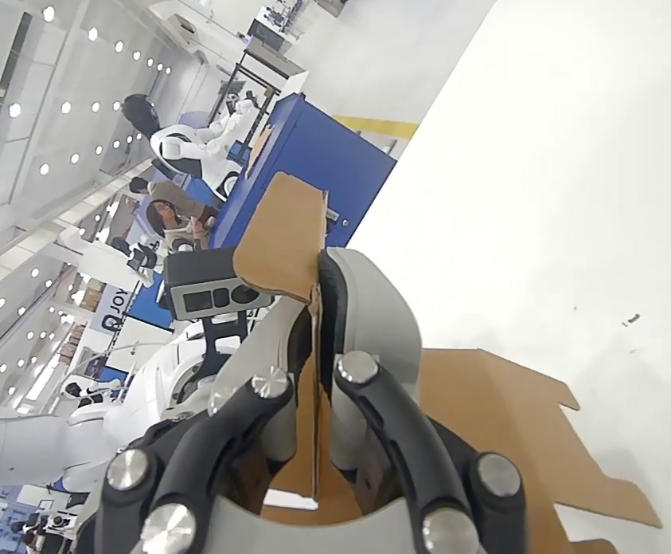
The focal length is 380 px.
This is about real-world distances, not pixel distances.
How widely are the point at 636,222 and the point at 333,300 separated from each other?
30.5 cm

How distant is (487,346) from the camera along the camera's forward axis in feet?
1.21

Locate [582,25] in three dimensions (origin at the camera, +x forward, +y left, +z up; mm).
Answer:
(449, -288, 291)

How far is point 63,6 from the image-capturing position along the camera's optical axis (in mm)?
4726

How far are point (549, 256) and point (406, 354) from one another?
12.26 inches

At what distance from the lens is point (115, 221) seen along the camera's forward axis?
637.2cm

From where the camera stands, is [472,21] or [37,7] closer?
[472,21]

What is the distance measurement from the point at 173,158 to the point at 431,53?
1.90m

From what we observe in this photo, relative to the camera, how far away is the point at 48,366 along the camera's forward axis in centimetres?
552.5

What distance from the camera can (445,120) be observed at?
614 millimetres

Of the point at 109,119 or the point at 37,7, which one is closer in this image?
the point at 37,7

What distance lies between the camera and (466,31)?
2411mm

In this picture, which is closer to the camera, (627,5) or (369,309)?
(369,309)

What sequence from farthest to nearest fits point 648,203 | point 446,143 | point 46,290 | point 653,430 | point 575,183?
point 46,290
point 446,143
point 575,183
point 648,203
point 653,430

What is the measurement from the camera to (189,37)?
6544 millimetres

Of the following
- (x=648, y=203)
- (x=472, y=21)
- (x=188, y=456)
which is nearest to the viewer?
(x=188, y=456)

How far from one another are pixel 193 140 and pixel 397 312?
2.31 m

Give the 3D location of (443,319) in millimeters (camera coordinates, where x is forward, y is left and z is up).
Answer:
(429, -122, -46)

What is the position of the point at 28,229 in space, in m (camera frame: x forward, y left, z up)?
(5.557, 4.822, 0.760)

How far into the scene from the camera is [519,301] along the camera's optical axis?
1.188ft

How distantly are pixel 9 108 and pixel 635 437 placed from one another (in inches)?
259.50

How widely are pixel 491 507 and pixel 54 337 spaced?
717.8cm

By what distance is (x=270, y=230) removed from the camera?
0.13m
